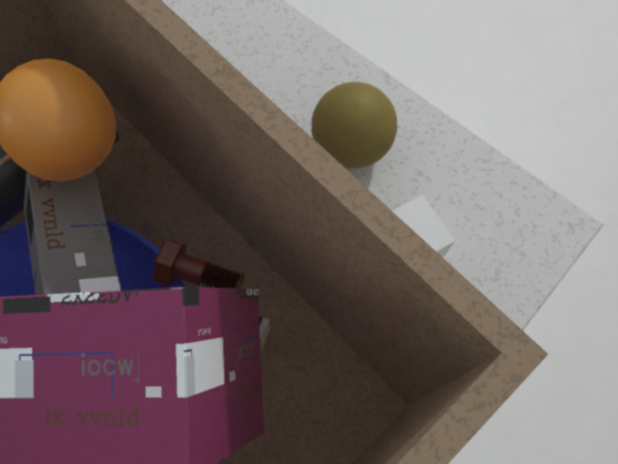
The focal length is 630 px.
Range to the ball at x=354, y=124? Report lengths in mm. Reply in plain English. The ball at x=354, y=124 sits about 461 millimeters away.
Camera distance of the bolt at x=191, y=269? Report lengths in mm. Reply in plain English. The depth is 365 millimeters.
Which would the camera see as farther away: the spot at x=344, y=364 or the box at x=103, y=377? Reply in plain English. The spot at x=344, y=364 lies farther out.
